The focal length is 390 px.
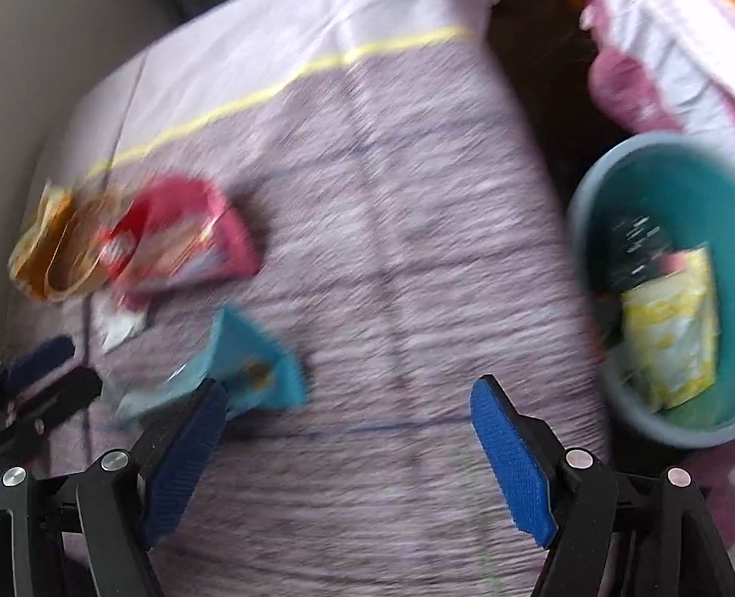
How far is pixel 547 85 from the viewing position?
2.557ft

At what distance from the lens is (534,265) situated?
0.179 meters

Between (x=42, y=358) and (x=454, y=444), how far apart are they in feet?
0.837

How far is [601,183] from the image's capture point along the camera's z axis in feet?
0.753

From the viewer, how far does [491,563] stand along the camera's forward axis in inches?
5.85

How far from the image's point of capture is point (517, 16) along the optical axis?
0.842m

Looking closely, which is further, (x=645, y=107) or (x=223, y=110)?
(x=645, y=107)

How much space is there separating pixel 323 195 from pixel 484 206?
3.70 inches

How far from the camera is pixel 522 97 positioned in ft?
2.629

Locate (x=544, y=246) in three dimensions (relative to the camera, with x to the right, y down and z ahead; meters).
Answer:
(0.091, -0.026, 0.182)

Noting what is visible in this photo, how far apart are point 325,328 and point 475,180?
114 millimetres

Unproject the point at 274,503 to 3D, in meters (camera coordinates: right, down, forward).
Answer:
(-0.050, 0.113, 0.186)

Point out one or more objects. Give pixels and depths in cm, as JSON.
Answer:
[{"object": "blue wrapper", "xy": [243, 368], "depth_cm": 18.4}, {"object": "cloth", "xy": [387, 230], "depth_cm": 20.6}, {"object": "yellow wrapper", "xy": [667, 336], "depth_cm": 23.7}]

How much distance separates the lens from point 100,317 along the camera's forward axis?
0.258 m

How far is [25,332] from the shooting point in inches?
11.85

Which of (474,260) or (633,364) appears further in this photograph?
(633,364)

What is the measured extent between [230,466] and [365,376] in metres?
0.097

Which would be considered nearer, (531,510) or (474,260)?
(531,510)
